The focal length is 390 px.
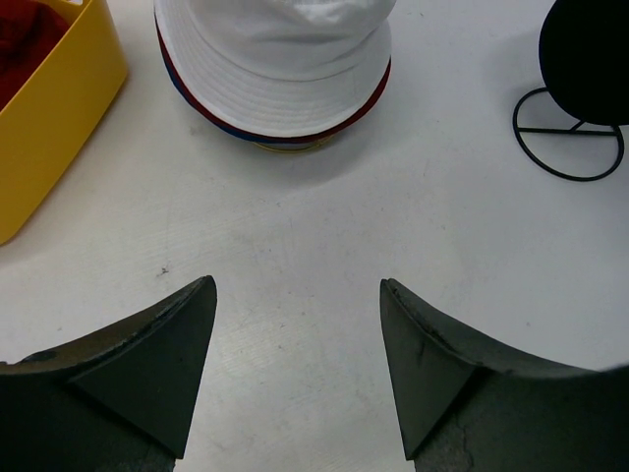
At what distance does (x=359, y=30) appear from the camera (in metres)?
0.29

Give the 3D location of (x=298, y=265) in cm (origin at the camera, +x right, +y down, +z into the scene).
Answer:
(-1.5, 2.5, 40.3)

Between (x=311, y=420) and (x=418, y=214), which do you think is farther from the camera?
(x=418, y=214)

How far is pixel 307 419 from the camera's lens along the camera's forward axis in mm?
351

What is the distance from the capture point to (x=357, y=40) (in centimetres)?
30.4

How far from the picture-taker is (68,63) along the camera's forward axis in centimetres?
35.2

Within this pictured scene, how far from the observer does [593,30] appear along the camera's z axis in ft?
1.27

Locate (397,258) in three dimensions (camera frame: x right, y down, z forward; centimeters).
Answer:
(9.1, 1.9, 41.4)

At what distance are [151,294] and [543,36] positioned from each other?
495 millimetres

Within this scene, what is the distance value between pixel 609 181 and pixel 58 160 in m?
0.64

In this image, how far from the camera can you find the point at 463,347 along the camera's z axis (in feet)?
0.27

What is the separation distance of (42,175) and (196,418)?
28.0 centimetres

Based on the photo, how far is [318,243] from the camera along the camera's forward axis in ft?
1.36

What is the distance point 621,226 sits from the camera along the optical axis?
1.479 feet

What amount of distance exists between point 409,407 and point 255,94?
0.29 m

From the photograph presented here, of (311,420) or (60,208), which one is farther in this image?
(60,208)

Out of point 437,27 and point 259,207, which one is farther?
point 437,27
